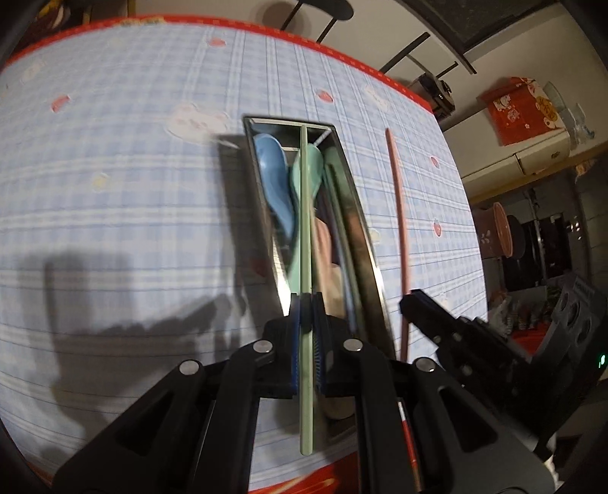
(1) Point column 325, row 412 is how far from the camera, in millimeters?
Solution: Approximately 169 mm
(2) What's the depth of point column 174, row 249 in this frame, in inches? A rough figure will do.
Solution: Approximately 6 in
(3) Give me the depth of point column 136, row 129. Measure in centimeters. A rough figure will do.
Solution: Approximately 16 cm
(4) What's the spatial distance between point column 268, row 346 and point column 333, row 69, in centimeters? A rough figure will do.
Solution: Approximately 42 cm
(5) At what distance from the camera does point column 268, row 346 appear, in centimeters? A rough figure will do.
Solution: Approximately 8 cm
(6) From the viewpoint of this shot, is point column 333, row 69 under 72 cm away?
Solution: Yep
